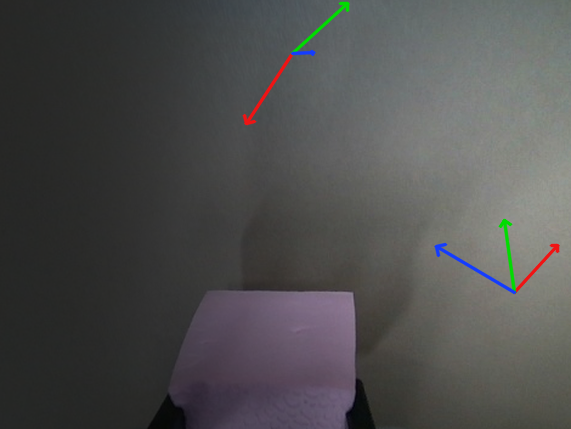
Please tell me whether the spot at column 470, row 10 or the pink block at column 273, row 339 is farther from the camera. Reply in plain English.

The spot at column 470, row 10, I'd say.

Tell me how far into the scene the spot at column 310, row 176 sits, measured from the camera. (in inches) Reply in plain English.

About 8.4 inches.

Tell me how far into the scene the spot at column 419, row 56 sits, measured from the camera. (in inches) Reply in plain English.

It's about 8.0 inches away.

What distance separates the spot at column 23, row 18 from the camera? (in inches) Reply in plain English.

Roughly 8.2 inches from the viewpoint.

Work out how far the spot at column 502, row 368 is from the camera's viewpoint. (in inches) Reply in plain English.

About 9.0 inches from the camera.

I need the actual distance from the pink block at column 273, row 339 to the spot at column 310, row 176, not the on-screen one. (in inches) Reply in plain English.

Approximately 3.2 inches.

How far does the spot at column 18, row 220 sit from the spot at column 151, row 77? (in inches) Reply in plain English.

Just about 3.6 inches.

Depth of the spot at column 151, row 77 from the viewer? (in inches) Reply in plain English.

Its depth is about 8.2 inches.

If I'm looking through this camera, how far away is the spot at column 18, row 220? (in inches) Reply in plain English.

About 8.8 inches from the camera.

